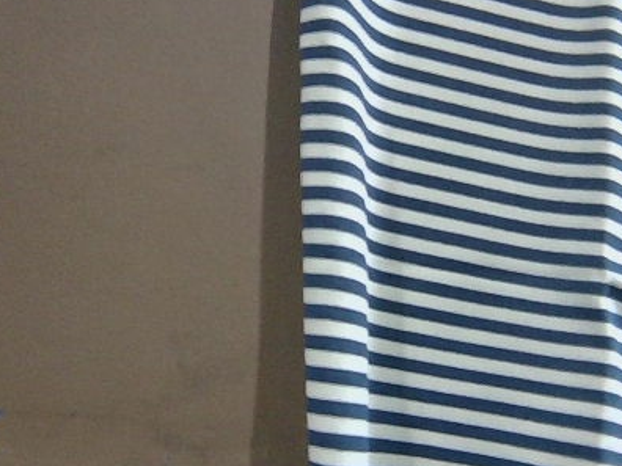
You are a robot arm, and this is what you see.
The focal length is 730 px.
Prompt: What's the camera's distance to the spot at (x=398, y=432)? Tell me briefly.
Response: Maybe 0.178m.

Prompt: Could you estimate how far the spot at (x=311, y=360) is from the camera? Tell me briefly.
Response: Somewhere near 0.170m.

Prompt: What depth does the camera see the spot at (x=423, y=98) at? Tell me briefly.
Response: Depth: 0.190m.

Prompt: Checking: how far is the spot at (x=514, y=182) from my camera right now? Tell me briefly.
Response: Close to 0.191m.

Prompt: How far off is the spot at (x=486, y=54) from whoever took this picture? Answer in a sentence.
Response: It's 0.194m away.

